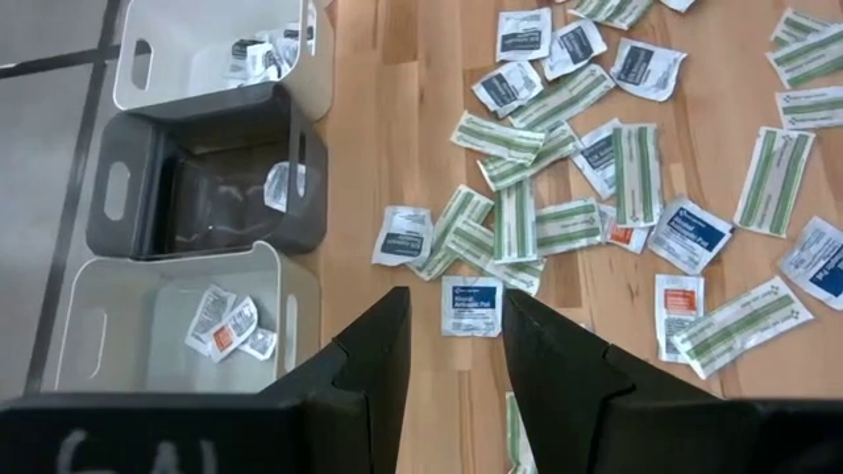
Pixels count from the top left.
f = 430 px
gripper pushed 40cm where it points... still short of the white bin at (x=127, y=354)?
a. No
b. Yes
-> a. No
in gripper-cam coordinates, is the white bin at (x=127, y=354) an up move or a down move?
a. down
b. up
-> a. down
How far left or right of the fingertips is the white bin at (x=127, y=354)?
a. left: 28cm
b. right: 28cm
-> a. left: 28cm
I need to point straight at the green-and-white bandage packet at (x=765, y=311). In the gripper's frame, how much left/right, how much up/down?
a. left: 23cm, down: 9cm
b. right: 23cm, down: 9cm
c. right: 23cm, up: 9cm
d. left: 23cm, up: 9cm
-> b. right: 23cm, down: 9cm
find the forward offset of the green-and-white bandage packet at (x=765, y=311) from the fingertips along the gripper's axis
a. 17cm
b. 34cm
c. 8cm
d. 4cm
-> a. 17cm
